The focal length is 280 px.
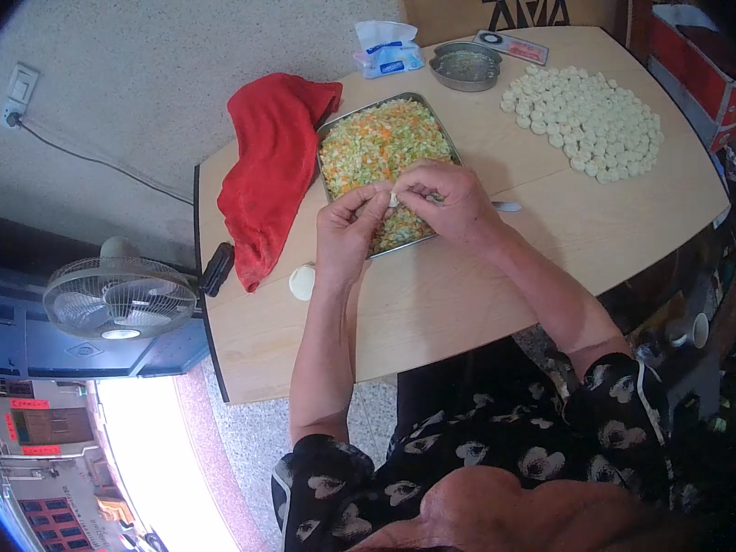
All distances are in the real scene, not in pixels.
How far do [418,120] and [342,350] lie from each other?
35.2 centimetres

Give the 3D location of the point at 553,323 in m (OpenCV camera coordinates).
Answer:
(0.230, 0.059, 0.292)

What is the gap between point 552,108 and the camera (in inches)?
13.37

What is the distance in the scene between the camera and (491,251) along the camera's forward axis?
282 millimetres

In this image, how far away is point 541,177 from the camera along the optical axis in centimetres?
35.2

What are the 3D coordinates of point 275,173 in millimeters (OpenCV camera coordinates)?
(-155, -172, 438)

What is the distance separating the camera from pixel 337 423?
0.352 meters

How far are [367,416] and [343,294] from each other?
94.9 centimetres

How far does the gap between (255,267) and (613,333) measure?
553 mm

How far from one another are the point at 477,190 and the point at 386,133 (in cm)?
16.5

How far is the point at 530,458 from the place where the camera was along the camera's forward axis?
22.0cm

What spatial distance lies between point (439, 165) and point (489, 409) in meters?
0.389

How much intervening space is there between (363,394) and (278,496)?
870mm

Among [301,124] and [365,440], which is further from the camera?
[365,440]

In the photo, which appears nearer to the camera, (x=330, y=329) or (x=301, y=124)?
(x=330, y=329)

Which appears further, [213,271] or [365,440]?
[365,440]

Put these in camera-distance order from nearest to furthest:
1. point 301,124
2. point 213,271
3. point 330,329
point 330,329, point 301,124, point 213,271

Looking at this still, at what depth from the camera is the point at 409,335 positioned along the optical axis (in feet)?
1.264

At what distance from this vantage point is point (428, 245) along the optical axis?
0.388m

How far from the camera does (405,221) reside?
1.293 ft

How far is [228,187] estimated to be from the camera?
491 millimetres

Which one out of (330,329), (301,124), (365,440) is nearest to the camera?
(330,329)

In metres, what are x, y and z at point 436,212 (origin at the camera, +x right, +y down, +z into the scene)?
(0.072, -0.067, 0.286)
